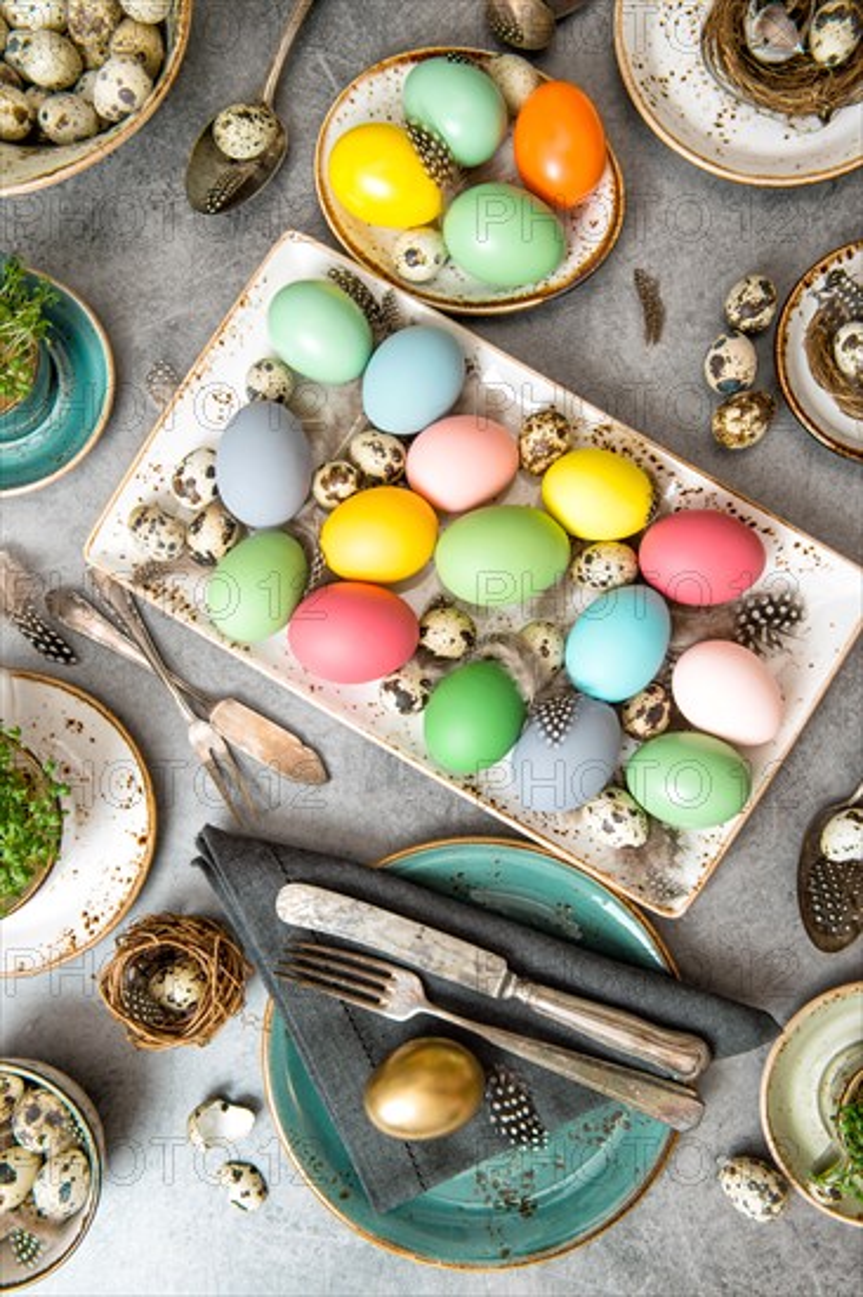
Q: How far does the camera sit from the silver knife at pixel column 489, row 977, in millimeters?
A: 786mm
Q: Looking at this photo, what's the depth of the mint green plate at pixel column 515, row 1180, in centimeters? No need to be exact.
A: 82cm
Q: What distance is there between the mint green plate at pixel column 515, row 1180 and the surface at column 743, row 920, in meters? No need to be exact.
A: 0.16m
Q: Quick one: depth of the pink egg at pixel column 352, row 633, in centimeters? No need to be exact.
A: 76cm
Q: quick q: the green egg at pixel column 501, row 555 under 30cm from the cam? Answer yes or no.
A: no
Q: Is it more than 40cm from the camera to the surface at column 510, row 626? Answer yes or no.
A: yes
